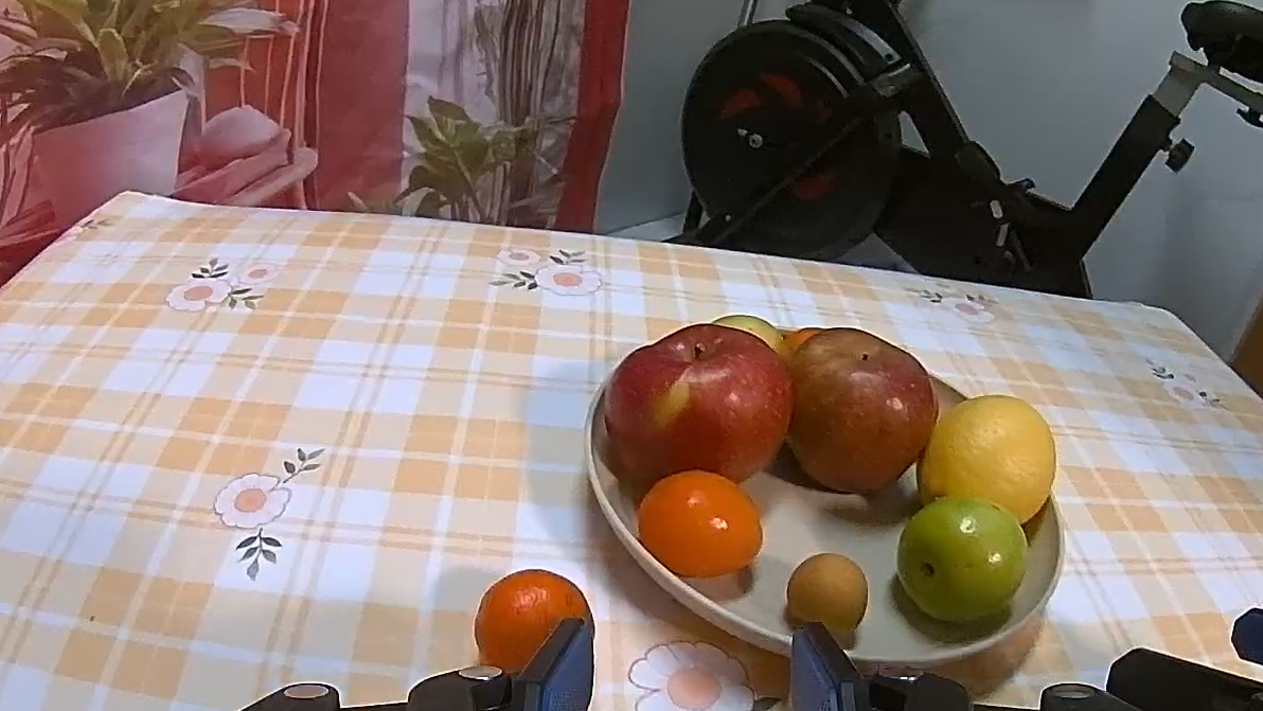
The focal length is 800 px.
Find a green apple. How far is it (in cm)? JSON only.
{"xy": [959, 549], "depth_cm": 25.9}
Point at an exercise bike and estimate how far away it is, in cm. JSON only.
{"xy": [795, 113], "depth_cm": 133.1}
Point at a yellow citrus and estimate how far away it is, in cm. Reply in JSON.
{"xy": [989, 448], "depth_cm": 29.3}
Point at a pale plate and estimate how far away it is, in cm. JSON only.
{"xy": [806, 520], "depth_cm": 31.1}
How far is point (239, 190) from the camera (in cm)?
59.7
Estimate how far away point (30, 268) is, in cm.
36.8
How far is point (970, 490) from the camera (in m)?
0.291
